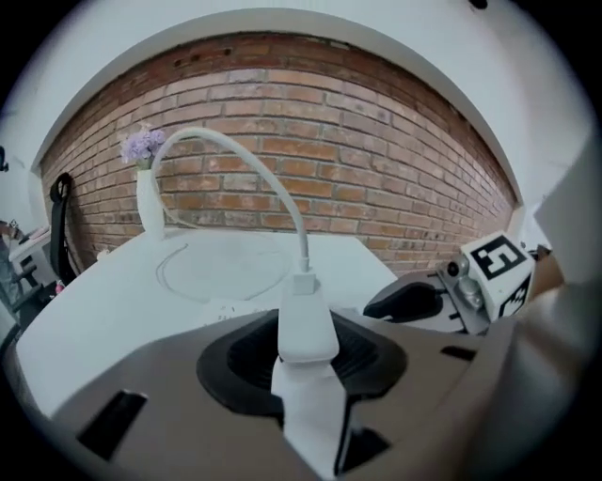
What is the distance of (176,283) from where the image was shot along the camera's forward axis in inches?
8.31

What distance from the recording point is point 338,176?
43.9 cm

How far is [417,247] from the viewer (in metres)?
0.61

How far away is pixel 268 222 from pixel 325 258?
0.24 m

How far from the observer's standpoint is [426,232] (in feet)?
1.90

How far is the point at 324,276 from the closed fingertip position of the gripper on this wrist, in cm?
19.1

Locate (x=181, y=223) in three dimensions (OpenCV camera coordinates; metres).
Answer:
(-0.448, -0.063, 0.436)

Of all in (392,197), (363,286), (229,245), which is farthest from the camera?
(392,197)

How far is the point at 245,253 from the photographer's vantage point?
1.121ft

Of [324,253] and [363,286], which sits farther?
[324,253]

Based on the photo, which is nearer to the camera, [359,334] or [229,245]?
[359,334]

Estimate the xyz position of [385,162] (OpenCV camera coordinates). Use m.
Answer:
(0.302, -0.281, 0.431)

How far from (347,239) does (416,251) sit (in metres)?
0.44

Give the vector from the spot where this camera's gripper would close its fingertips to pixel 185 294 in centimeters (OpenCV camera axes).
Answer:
(-20.6, 4.0, 8.5)

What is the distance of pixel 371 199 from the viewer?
0.48 metres

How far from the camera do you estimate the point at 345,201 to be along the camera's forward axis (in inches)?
18.80

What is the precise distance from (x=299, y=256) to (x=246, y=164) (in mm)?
320

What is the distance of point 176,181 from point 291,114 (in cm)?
43.9

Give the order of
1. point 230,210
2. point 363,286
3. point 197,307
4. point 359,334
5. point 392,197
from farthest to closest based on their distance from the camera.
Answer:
point 392,197, point 230,210, point 363,286, point 197,307, point 359,334

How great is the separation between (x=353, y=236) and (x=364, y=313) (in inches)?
16.14

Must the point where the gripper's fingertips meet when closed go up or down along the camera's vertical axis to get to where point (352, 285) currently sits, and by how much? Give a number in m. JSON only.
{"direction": "down", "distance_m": 0.040}

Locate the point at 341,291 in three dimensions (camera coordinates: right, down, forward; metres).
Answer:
(0.077, 0.099, 0.257)

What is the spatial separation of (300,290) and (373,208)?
512 mm

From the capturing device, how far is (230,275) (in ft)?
0.85

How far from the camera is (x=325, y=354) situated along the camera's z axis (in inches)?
2.55

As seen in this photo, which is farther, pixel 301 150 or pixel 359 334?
pixel 301 150

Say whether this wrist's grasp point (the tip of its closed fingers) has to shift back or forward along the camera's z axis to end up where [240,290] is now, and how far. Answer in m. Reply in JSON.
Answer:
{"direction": "forward", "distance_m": 0.119}
